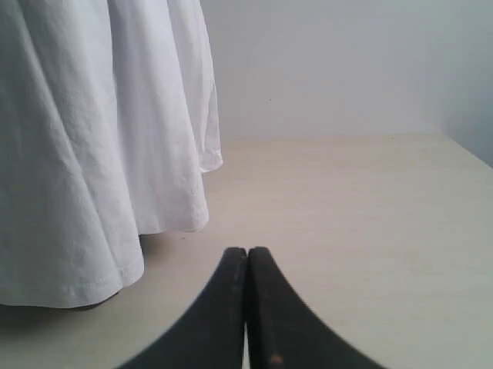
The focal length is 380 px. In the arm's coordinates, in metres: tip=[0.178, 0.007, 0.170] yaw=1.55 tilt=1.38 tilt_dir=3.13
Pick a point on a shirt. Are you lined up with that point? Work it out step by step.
Shirt: at (85, 154)
Spot straight below the gripper: below the image
Error right in the image ≈ -0.105 m
Error up in the image ≈ 0.135 m
Image right, in the arm's axes = (cos(yaw), sin(yaw)) = (cos(1.55), sin(1.55)) = (0.021, 1.000)
Image up, in the arm's axes = (-sin(yaw), cos(yaw)) = (-1.000, 0.021)
Move = error right × image right + error up × image up = -0.105 × (0.021, 1.000) + 0.135 × (-1.000, 0.021) = (-0.137, -0.102) m
Target = tip + move = (0.178, 0.007) + (-0.137, -0.102) = (0.041, -0.095) m
Length of the move = √((-0.137)² + (-0.102)²) = 0.171 m
Lined up (within 0.02 m)? 0.171 ≥ 0.02, so no
